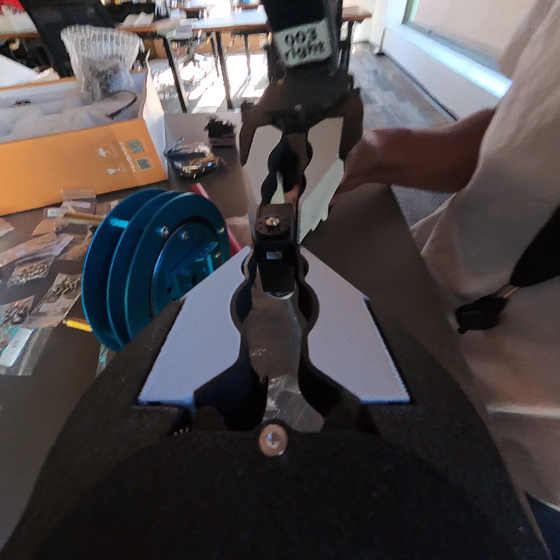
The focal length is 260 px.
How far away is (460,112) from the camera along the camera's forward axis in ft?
7.294

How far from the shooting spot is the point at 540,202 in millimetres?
167

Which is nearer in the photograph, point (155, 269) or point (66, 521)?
point (66, 521)

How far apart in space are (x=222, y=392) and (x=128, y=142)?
38.8cm

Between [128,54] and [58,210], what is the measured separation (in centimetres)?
35.9

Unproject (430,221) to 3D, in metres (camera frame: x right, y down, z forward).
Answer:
(0.180, -0.071, 0.313)

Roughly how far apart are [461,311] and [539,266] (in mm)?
66

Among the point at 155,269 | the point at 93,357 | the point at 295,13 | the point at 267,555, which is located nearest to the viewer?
the point at 267,555

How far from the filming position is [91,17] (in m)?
1.482

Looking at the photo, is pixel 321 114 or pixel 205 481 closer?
pixel 205 481

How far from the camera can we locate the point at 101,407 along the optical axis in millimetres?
61

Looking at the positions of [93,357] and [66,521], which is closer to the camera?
[66,521]

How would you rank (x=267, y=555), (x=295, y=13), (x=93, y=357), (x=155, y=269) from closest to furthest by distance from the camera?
(x=267, y=555) → (x=155, y=269) → (x=295, y=13) → (x=93, y=357)

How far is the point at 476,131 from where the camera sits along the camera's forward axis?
0.896 feet

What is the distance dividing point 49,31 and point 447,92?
310.6cm

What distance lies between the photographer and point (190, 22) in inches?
75.22

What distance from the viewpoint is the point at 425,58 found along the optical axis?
2821 millimetres

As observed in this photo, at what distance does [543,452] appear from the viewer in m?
0.201

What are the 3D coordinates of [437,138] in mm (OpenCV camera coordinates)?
(168, -153, 276)

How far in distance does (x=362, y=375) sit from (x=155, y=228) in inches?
5.02

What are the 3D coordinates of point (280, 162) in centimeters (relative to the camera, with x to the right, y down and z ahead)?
(0.0, -9.2, 19.9)

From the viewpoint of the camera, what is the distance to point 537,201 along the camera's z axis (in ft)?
0.555

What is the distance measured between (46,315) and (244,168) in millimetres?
234
